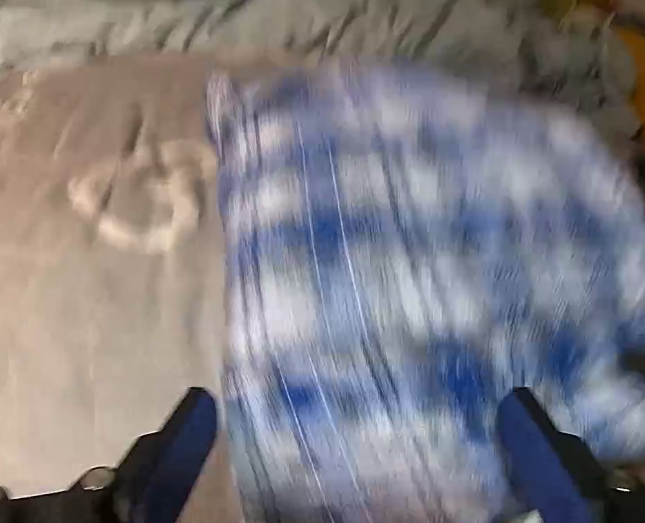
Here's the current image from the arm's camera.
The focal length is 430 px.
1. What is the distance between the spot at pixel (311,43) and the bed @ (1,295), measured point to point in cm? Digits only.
50.6
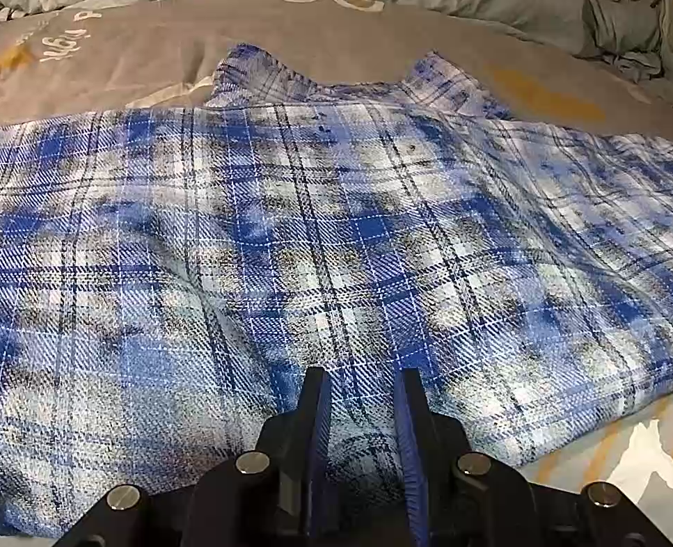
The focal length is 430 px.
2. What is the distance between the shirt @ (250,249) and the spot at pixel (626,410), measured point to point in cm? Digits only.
14.2
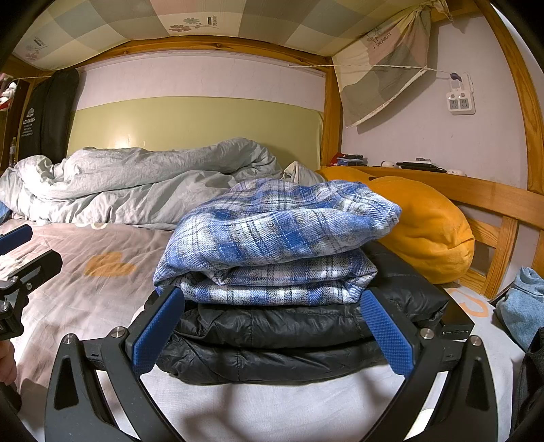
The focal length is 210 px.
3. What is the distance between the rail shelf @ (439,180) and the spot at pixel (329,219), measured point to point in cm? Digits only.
54.4
